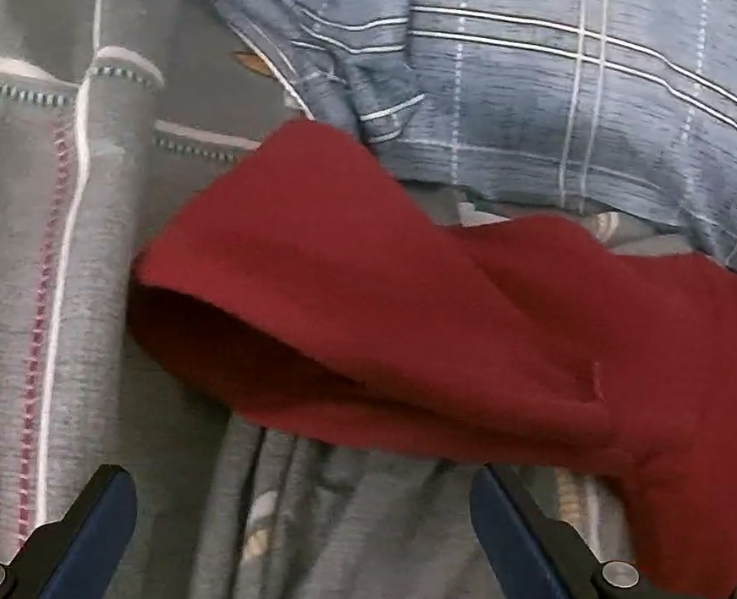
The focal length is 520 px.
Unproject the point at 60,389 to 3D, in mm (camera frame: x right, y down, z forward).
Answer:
(-77, 22, 114)

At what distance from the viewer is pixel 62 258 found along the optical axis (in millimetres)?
131

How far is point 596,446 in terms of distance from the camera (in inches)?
6.45

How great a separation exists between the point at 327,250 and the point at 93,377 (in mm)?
80

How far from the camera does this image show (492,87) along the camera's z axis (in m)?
0.294

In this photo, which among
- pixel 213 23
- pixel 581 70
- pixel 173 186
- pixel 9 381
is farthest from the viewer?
pixel 581 70

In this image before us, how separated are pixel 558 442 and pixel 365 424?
0.210 feet

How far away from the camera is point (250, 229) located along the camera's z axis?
0.157m

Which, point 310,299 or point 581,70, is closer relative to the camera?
point 310,299

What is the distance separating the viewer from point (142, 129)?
157 mm

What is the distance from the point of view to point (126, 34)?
16.6cm

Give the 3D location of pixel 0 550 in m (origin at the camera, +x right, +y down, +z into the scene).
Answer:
(-0.089, 0.062, 0.095)

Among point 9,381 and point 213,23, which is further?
point 213,23

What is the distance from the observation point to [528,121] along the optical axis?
0.984 ft

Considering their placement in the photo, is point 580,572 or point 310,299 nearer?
point 580,572

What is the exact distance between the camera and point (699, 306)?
24.1 cm

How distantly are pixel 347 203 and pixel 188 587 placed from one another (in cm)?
13.5

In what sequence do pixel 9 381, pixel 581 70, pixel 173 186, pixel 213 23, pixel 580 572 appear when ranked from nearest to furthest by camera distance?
pixel 580 572 < pixel 9 381 < pixel 173 186 < pixel 213 23 < pixel 581 70

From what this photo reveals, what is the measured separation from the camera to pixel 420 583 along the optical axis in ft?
0.465

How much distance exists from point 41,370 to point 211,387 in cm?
5.8

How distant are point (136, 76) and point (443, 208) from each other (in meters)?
0.195

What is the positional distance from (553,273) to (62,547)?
209 mm

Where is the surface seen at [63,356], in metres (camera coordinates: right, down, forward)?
(-0.078, 0.014, 0.118)
